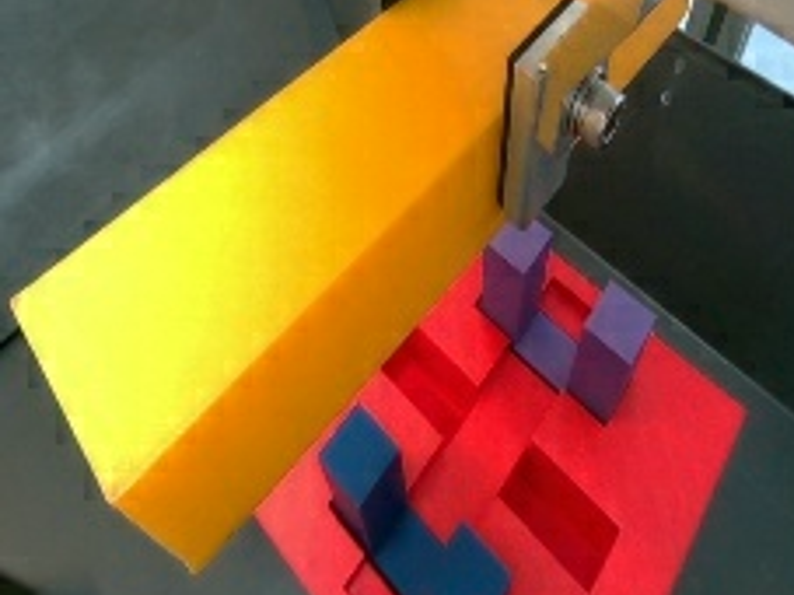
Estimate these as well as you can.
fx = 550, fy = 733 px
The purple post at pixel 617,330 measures 29 mm across.
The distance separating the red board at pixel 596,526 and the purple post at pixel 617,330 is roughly 95 mm.
